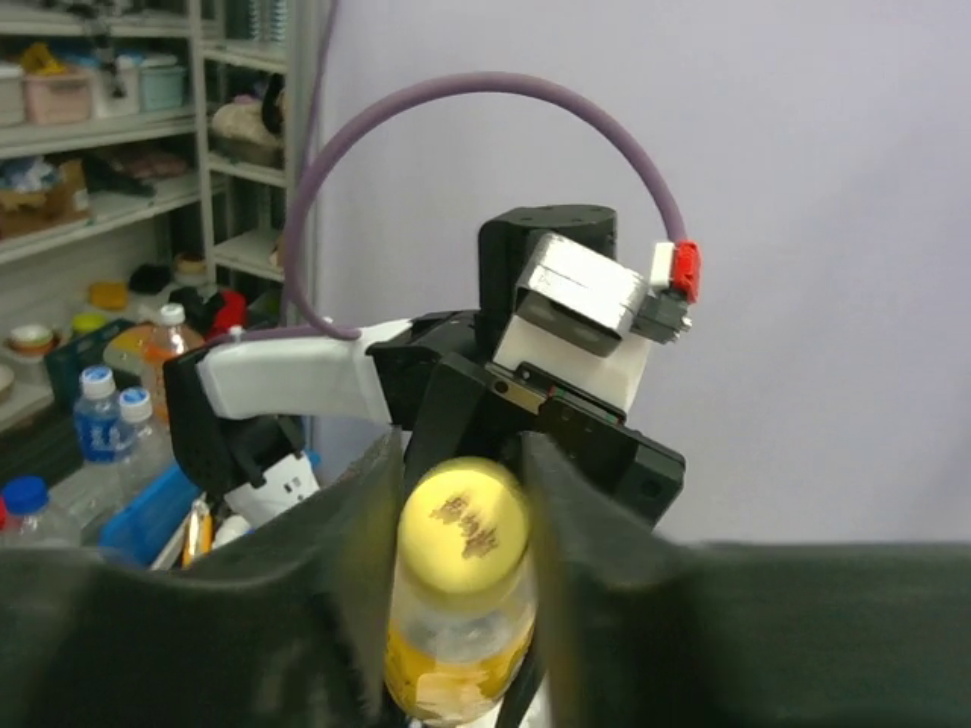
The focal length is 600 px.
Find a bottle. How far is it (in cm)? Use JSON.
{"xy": [463, 599], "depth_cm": 12.5}
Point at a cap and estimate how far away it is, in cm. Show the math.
Position in the image: (25, 493)
Edge pixels: (25, 476), (25, 514)
Size in the image = 514 - 476 = 38 px
True size ≈ 3.7 cm
Depth = focal length · true size / size in the image = 600 · 3.7 / 38 = 58.4 cm
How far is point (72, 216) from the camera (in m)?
2.030
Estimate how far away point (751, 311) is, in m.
0.590
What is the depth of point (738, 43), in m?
0.499
